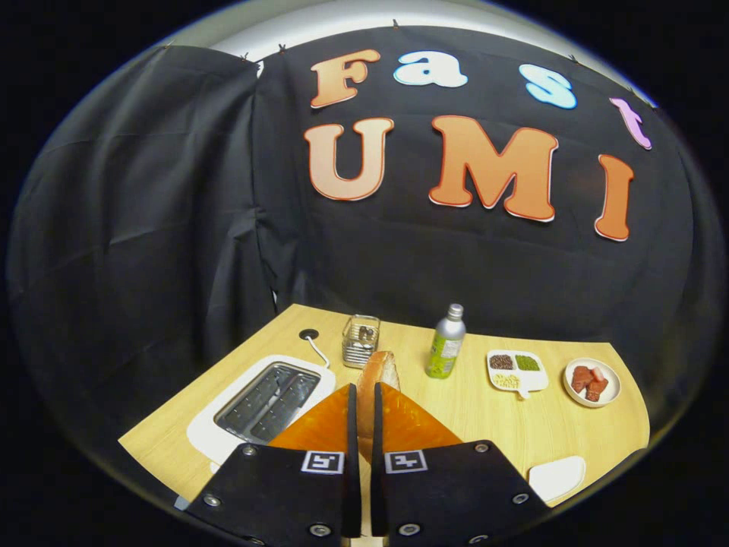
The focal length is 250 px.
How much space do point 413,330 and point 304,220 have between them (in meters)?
0.59

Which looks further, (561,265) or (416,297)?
(416,297)

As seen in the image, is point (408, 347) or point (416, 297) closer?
point (408, 347)

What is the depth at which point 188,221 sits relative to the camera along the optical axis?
0.63 meters

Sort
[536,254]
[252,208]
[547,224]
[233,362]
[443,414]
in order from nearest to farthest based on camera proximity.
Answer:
[443,414] < [233,362] < [547,224] < [536,254] < [252,208]

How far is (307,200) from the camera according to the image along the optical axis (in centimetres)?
85.2

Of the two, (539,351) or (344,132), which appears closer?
(539,351)

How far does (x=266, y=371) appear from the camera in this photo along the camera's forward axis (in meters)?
0.30

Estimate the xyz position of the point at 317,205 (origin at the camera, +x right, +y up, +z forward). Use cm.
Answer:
(-16.3, 27.5, 83.5)

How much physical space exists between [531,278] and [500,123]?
518 mm

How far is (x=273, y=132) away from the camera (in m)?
0.79

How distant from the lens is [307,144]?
761 mm

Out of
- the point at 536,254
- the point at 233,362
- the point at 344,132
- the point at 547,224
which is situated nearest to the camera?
the point at 233,362

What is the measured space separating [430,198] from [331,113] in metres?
0.48

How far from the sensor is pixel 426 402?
41.4cm

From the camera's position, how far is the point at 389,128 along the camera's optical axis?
24.35 inches

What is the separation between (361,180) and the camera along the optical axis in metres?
0.72

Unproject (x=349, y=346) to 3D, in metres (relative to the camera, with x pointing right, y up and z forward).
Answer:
(-0.033, -0.183, 0.526)

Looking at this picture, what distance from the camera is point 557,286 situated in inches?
22.75

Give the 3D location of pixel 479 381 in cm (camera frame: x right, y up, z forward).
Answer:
(25.6, -27.3, 46.1)

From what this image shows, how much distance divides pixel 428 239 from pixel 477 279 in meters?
0.20

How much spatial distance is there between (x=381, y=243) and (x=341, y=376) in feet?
1.54

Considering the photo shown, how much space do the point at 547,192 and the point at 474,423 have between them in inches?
25.97
